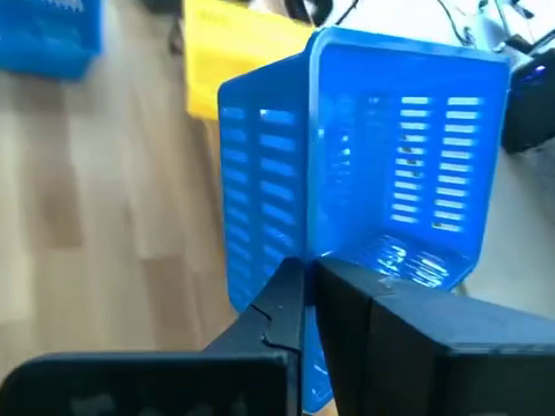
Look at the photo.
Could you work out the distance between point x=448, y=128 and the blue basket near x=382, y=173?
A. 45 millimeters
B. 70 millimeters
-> A.
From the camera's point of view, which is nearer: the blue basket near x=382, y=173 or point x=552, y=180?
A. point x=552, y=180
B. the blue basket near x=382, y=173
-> B.
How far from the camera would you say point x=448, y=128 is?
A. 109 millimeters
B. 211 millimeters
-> B.
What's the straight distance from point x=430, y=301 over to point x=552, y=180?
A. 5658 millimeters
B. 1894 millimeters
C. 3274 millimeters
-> C.
